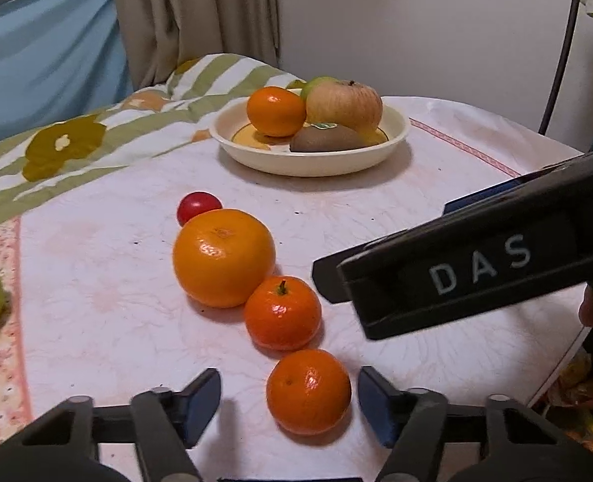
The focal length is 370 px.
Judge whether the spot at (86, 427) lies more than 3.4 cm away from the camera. Yes
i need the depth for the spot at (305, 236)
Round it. 26 cm
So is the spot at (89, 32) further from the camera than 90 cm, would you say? Yes
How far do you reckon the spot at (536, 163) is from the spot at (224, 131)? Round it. 33 cm
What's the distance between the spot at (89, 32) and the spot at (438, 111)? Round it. 140 cm
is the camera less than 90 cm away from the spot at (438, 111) Yes
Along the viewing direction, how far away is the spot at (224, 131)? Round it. 37 cm
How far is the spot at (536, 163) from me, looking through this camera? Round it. 34 cm
